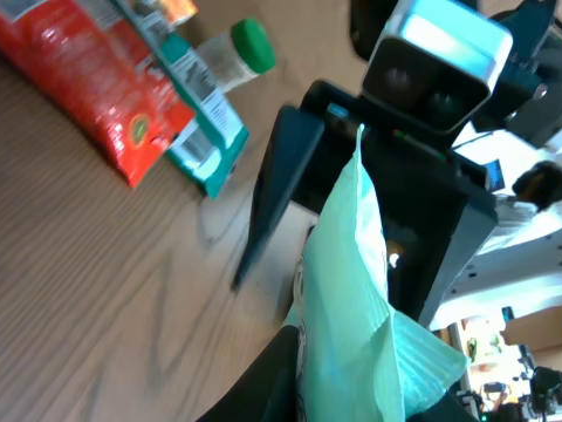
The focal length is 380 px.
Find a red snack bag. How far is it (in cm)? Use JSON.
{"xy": [43, 31], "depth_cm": 25.8}
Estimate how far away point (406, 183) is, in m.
0.176
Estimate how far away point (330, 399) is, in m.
0.070
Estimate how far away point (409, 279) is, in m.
0.183
